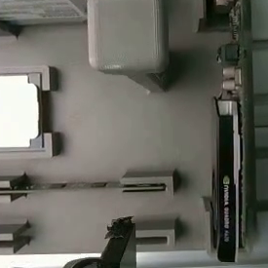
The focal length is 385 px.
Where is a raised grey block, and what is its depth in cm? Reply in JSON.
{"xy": [127, 30], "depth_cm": 13.9}
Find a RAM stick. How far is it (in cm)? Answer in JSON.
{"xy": [64, 185], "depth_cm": 26.7}
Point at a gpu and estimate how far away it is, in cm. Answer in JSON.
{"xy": [228, 174], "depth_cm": 20.6}
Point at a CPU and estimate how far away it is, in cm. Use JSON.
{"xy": [10, 109], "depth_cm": 26.4}
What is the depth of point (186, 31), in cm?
27.8
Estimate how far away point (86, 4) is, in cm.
22.6
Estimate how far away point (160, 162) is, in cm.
27.9
